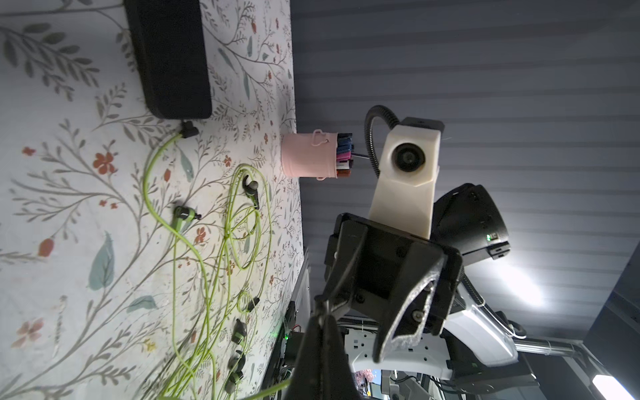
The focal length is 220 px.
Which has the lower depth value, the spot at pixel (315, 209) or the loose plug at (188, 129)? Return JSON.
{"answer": "loose plug at (188, 129)"}
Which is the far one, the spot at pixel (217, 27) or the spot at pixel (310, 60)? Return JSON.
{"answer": "spot at pixel (310, 60)"}
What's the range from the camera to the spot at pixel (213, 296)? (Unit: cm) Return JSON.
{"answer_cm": 25.4}
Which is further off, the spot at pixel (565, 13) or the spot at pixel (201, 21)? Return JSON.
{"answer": "spot at pixel (565, 13)"}
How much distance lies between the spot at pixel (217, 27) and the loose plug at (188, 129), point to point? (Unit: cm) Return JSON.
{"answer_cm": 12.6}
